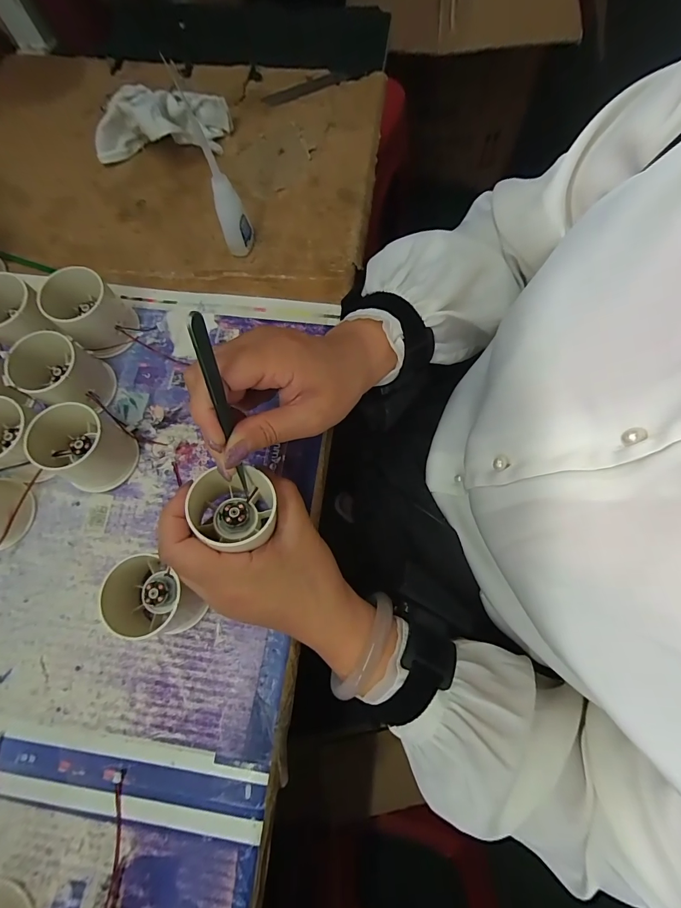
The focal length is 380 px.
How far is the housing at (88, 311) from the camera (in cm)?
32.0
